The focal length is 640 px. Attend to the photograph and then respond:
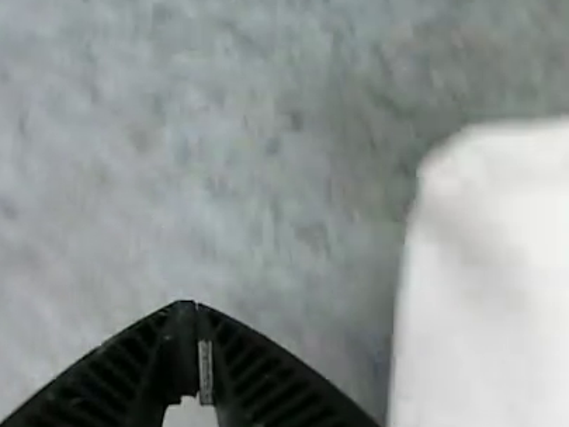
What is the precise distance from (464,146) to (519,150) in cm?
1.3

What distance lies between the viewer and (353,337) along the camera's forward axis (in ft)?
0.60

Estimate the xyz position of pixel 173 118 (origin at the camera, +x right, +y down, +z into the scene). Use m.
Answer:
(-0.026, -0.023, 0.149)

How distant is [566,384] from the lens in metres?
0.19

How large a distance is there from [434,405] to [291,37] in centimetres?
11.5

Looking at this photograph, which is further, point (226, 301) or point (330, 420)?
point (226, 301)

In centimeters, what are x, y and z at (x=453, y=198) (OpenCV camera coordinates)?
(4.2, -0.4, 16.4)

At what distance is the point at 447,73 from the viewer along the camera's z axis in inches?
5.91

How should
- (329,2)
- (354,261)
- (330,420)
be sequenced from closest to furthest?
1. (330,420)
2. (329,2)
3. (354,261)

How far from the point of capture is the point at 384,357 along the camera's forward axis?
0.18m

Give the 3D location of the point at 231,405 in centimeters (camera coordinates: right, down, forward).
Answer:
(-0.9, 3.1, 10.2)

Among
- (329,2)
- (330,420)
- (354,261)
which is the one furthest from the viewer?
(354,261)

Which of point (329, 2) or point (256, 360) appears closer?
point (256, 360)

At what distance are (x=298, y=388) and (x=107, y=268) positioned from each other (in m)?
0.08

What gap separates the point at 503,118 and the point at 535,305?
0.05 metres

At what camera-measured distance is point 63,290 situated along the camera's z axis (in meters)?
0.17

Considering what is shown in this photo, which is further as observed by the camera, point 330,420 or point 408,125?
point 408,125

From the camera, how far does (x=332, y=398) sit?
4.03 inches

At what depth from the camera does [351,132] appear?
15.5cm

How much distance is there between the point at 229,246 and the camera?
16.6 centimetres

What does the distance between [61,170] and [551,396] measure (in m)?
0.15

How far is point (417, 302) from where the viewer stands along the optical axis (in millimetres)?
177

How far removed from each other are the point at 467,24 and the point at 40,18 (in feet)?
0.31
